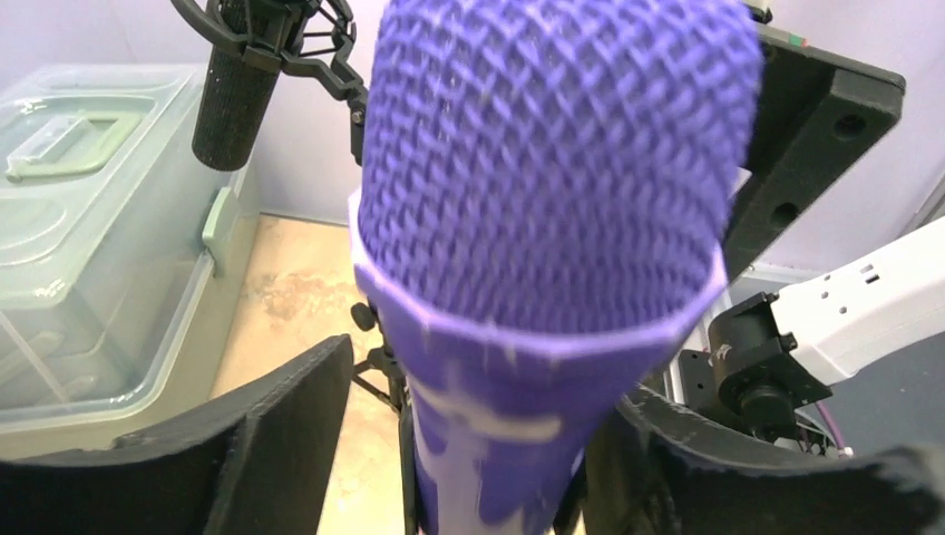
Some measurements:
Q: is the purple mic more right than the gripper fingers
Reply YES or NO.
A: YES
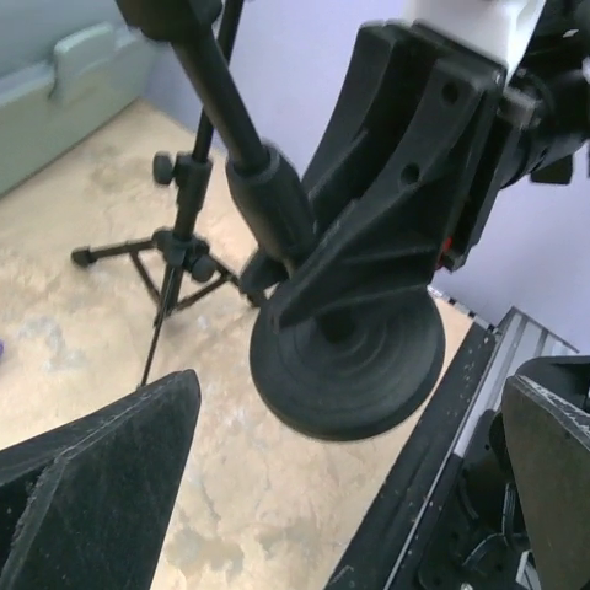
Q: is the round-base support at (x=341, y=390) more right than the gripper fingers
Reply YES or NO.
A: NO
